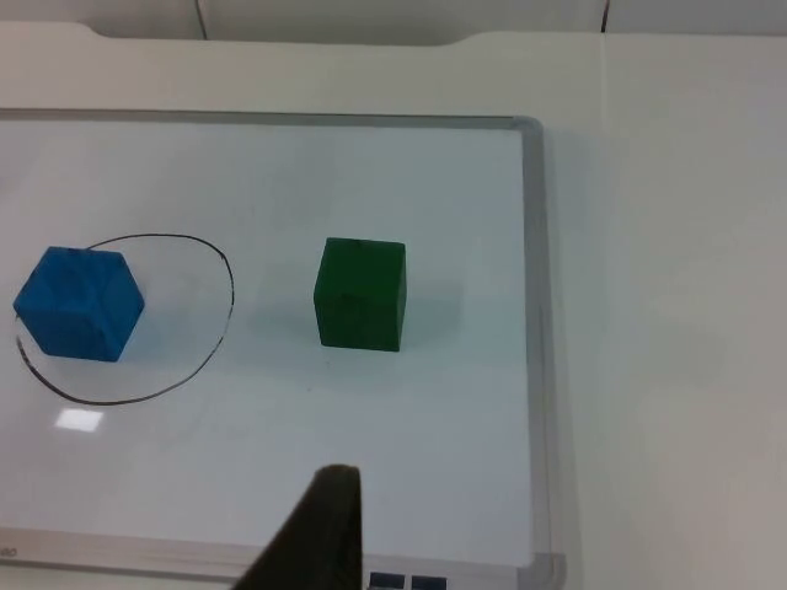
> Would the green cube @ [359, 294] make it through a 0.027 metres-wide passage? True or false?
False
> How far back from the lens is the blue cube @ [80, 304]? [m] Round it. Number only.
0.44
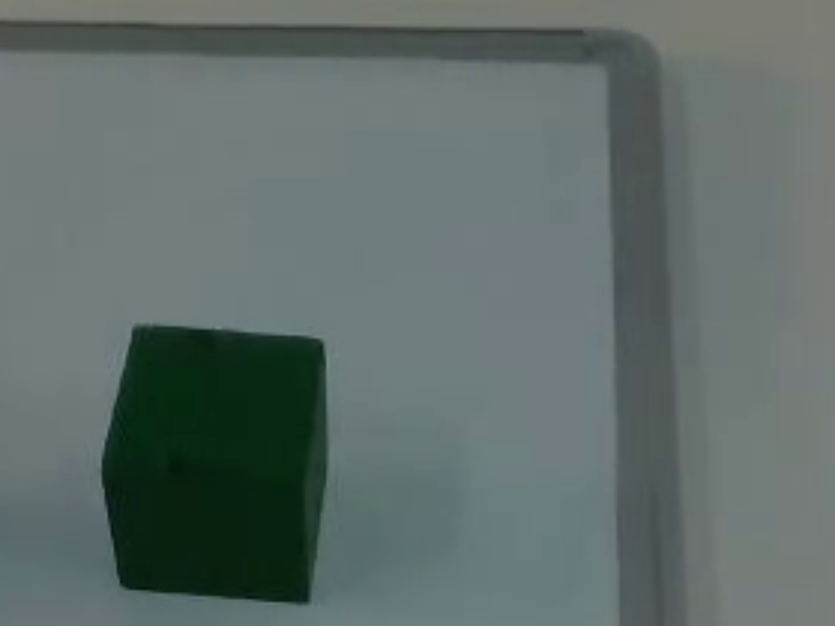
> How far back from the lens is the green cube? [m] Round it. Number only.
0.43
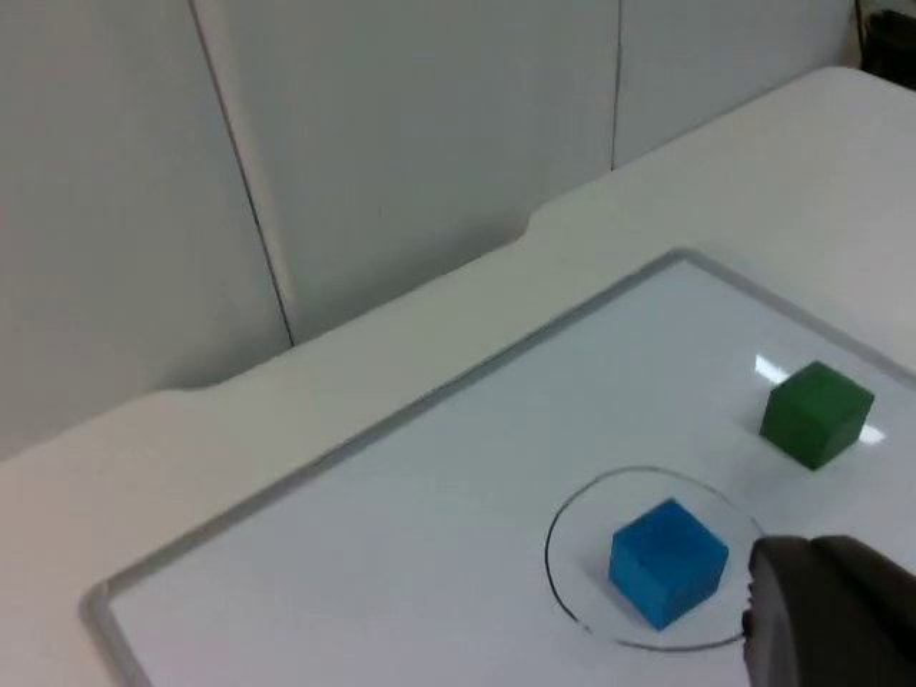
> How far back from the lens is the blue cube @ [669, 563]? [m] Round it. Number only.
0.51
